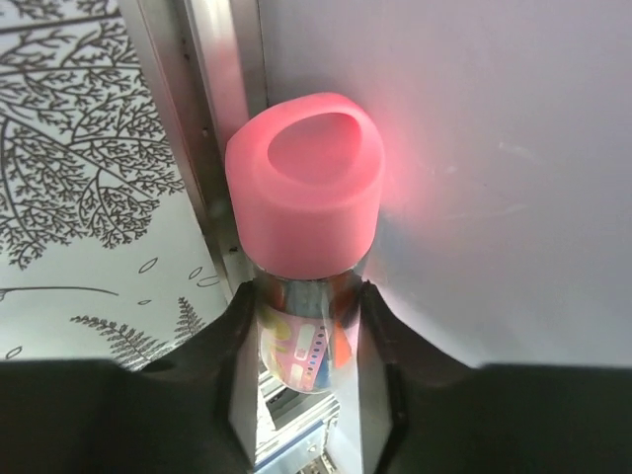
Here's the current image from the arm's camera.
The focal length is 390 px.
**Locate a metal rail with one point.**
<212, 118>

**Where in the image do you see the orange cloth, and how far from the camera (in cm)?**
I don't see an orange cloth.

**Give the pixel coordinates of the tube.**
<306, 183>

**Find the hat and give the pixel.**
I'd need a view that shows the hat, and this one doesn't.

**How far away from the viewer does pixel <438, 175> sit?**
Pixel <438, 175> has a depth from the camera of 8.6 centimetres.

